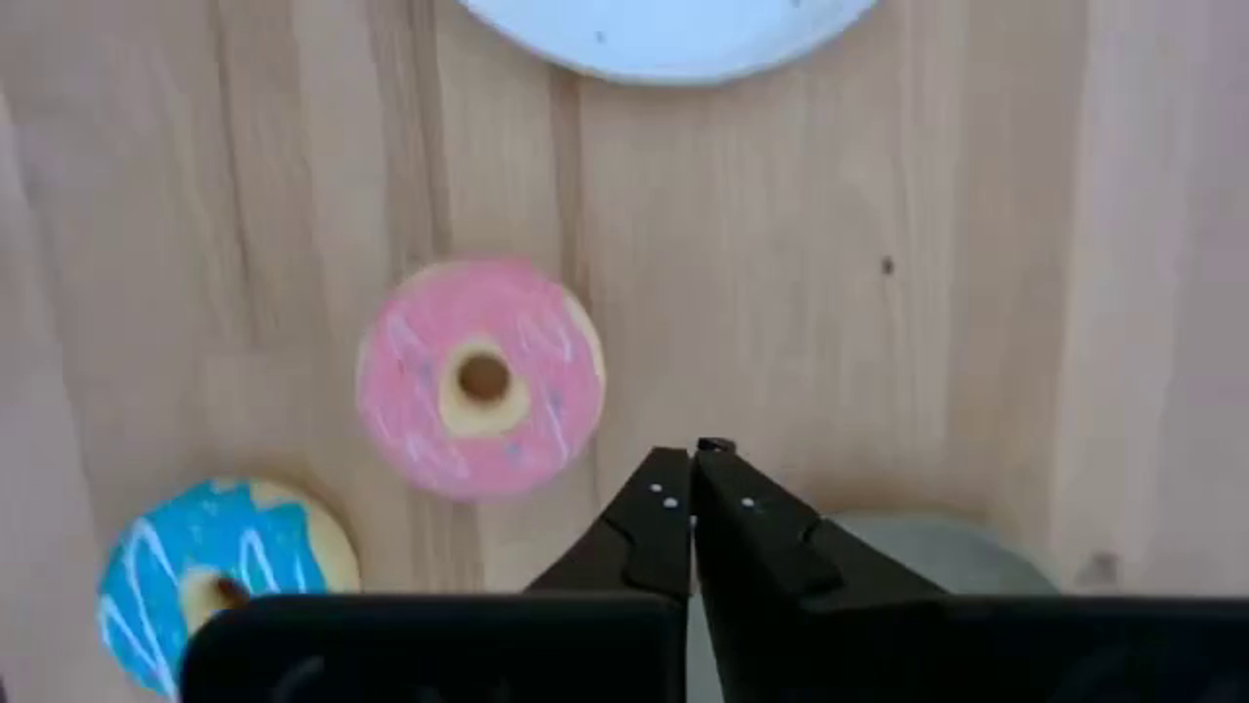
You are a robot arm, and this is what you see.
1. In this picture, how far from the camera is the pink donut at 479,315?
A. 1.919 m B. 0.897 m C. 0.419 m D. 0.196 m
D
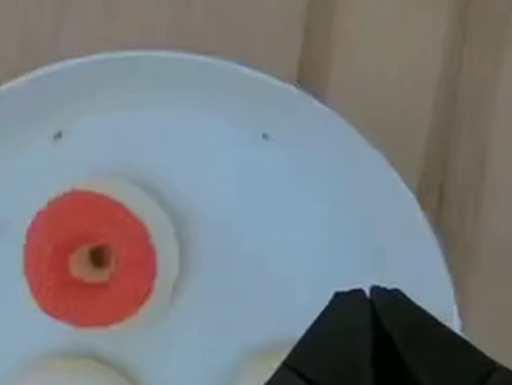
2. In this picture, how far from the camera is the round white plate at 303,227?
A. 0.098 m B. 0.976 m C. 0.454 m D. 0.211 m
D
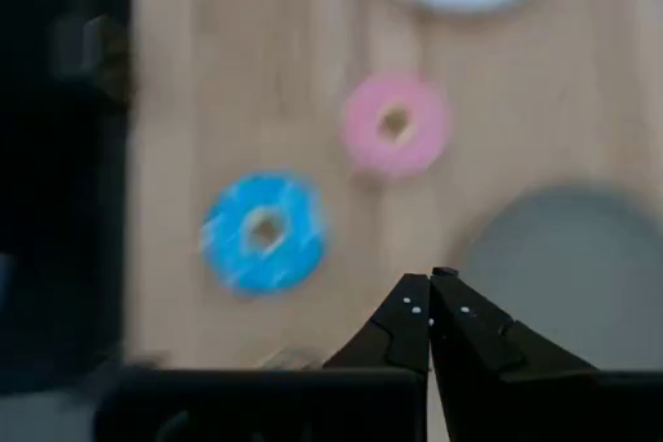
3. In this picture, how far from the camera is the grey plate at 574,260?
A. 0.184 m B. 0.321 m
B
